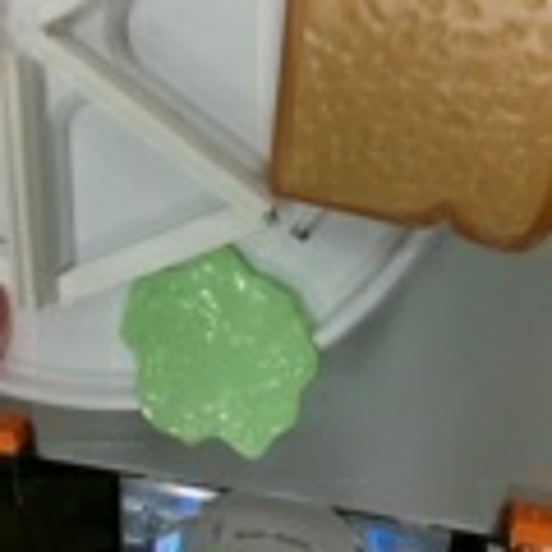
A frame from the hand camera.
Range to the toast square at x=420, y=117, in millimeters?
186 mm or so.
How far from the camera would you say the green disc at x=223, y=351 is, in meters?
0.240 m from the camera.
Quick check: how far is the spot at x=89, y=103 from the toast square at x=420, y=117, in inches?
4.1 in
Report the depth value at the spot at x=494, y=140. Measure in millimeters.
Roughly 182 mm from the viewpoint.
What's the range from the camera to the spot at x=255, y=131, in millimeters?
Maybe 212 mm.
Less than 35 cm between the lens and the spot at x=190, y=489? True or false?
false
